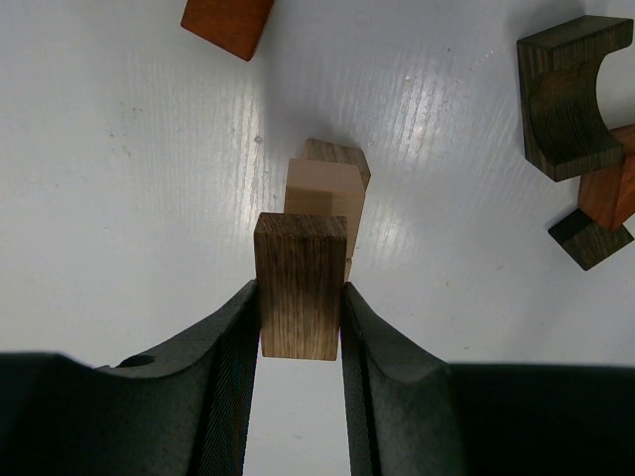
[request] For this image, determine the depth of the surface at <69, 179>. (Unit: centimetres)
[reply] 20.1 cm
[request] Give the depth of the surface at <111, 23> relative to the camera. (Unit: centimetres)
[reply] 16.2 cm
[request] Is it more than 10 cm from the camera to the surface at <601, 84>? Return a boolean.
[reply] True
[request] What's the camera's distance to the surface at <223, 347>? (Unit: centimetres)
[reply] 8.6 cm
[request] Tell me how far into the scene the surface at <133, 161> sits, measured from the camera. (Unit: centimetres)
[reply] 19.6 cm
